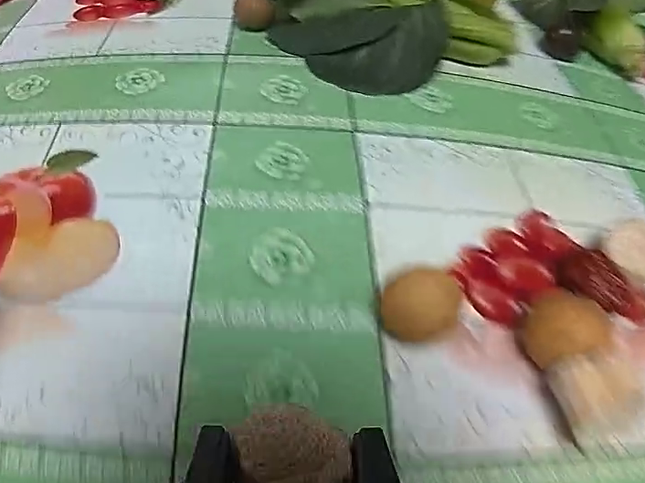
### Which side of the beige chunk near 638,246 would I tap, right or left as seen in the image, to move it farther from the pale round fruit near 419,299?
Left.

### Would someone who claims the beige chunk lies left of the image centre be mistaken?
Yes.

